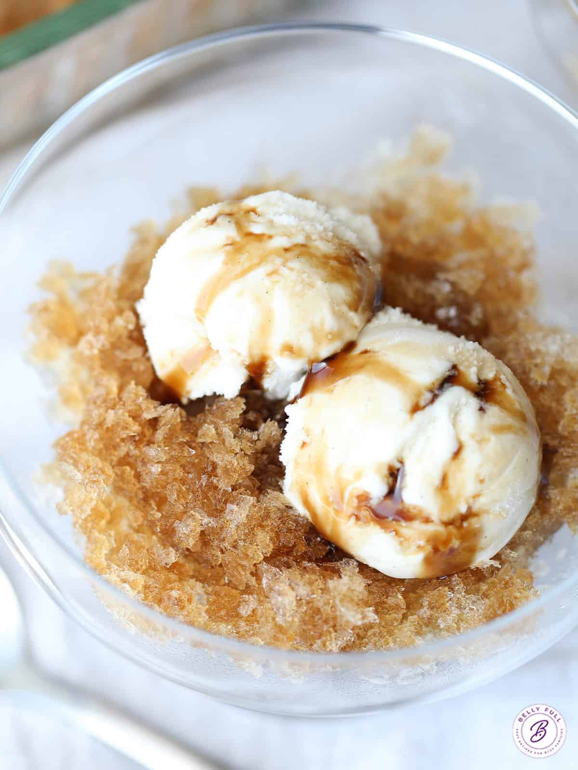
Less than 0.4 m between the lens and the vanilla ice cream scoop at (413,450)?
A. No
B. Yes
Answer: B. Yes
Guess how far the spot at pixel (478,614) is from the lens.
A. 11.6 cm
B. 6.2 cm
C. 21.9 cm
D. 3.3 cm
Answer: C. 21.9 cm
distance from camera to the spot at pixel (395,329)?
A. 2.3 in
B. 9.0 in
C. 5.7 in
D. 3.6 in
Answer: B. 9.0 in
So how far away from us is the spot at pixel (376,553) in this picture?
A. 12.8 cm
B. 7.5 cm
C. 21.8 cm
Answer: C. 21.8 cm
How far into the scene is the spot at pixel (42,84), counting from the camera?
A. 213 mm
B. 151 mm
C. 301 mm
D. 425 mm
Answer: C. 301 mm
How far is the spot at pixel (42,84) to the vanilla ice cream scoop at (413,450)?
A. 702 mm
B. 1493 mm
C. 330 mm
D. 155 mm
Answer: D. 155 mm
